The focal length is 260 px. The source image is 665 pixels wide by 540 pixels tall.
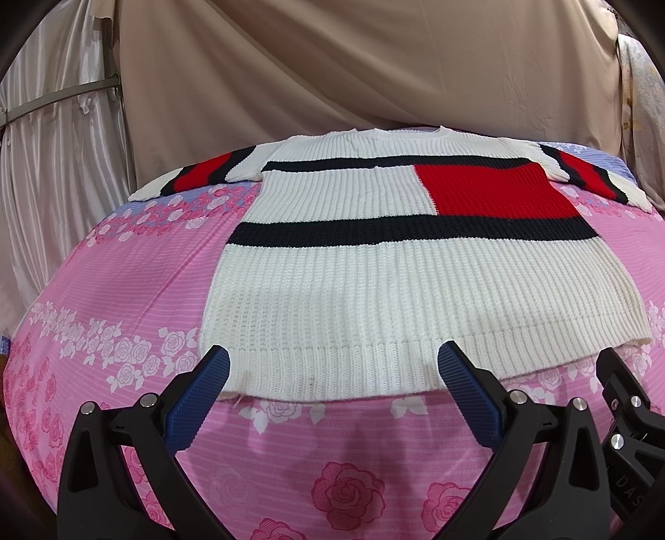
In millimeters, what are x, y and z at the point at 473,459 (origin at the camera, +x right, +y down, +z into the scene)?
(84, 111, 101)

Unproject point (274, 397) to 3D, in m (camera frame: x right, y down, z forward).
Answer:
(-0.038, 0.085, 0.155)

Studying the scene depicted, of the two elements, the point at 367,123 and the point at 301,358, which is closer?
the point at 301,358

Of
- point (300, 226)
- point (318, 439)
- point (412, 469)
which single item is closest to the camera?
point (412, 469)

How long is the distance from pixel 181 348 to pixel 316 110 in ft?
2.02

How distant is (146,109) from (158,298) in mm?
725

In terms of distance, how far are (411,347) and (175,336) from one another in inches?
8.20

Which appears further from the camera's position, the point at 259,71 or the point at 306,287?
the point at 259,71

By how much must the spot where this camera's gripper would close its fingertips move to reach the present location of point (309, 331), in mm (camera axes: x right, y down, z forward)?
(-16, 11, 62)

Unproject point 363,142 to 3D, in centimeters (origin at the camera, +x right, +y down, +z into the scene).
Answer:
(6.9, -27.1, 48.3)

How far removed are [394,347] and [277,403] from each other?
0.294 ft

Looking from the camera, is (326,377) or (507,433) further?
(326,377)

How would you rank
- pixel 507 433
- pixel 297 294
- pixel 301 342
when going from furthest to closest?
pixel 297 294 > pixel 301 342 > pixel 507 433

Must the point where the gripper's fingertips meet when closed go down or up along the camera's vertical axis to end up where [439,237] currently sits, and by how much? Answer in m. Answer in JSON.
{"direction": "up", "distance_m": 0.071}

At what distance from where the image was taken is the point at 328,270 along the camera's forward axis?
0.780 ft

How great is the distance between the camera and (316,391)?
0.16m

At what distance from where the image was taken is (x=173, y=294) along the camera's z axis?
24.8cm

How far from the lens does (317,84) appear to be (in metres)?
0.51

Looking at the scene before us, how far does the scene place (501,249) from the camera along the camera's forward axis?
0.22m

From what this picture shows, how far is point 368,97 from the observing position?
1.661ft

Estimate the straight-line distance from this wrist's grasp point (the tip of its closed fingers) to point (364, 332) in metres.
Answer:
0.06

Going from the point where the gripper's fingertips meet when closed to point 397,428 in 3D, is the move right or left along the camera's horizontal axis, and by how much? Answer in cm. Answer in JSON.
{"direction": "right", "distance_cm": 4.0}

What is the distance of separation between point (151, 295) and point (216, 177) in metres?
0.33

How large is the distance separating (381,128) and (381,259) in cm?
51.4

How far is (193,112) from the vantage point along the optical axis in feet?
1.82

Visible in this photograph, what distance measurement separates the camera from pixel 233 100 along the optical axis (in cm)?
54.7

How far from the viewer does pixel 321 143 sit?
51.3 centimetres
